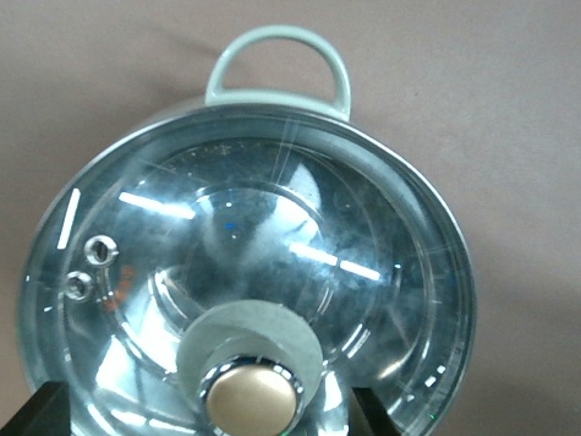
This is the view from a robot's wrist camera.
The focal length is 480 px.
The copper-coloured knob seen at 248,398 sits 31 mm from the gripper's fingertips.
